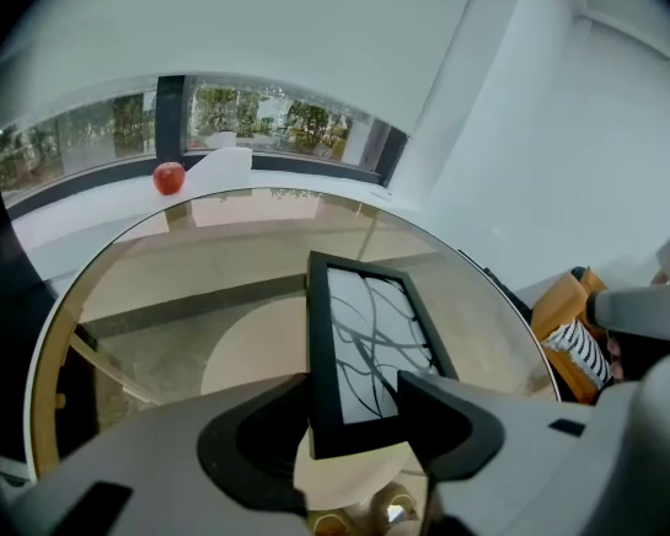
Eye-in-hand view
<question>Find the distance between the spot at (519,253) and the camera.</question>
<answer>107.6 centimetres</answer>
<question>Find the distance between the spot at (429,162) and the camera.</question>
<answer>68.8 centimetres</answer>
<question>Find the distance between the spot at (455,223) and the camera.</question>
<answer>104.7 centimetres</answer>
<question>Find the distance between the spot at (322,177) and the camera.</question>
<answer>73.2 centimetres</answer>
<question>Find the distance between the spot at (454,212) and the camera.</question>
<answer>93.7 centimetres</answer>
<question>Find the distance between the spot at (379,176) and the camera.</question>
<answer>89.6 centimetres</answer>
